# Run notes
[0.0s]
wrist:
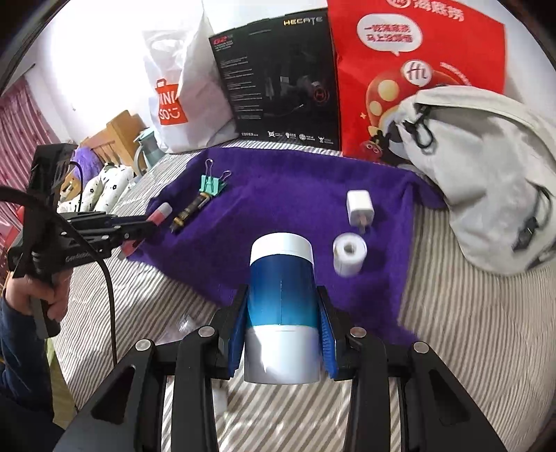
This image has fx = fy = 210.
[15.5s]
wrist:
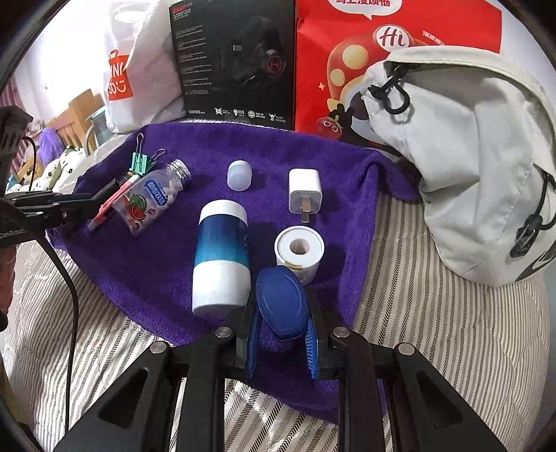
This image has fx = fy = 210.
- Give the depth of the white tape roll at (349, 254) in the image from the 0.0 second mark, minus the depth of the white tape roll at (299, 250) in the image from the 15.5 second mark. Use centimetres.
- 4.6 cm
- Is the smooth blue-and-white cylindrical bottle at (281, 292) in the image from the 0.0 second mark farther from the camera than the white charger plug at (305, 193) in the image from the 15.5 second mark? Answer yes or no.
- No
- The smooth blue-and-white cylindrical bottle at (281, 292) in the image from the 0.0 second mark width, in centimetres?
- 3.4 cm
